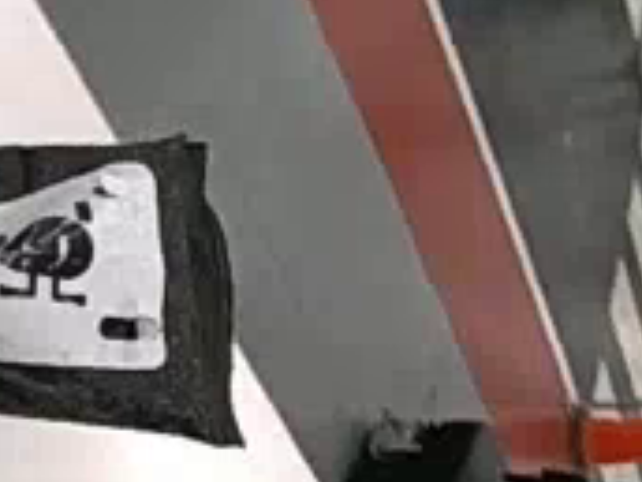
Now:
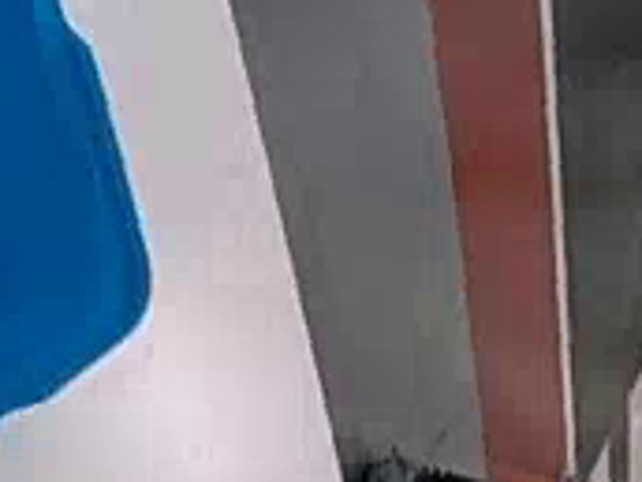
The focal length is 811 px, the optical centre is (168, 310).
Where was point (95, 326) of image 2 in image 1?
out of view
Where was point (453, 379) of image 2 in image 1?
[428, 334]
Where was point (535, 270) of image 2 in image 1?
[480, 211]
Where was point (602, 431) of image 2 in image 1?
[593, 351]
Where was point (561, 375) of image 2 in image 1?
[536, 307]
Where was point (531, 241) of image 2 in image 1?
[468, 183]
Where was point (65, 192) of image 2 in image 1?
out of view
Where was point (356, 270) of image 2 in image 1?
[298, 249]
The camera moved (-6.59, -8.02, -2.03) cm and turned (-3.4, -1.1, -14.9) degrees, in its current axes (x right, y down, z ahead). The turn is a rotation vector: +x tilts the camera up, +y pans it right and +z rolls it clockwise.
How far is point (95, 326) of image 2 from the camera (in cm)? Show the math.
Match in image 1: out of view, so can't triangulate
Estimated depth ≈ 34.1 cm
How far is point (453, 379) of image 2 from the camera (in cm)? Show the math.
Match in image 1: (428, 334)
Lens distortion: small
With the camera's turn undone = (428, 334) rotated by (3.4, 1.1, 14.9) degrees = (436, 355)
Parallax in y = 355 - 379 = -24 px
Pixels from centre = 355 - 310 = 45 px
Depth = (focal length · move down - pixels from centre · move ahead) / parallax = (811 · (-8.02) - 45 · (-2.03)) / (-24) = (-6504.22 - (-91.35)) / (-24) = -6412.87 / (-24) = 267.2 cm
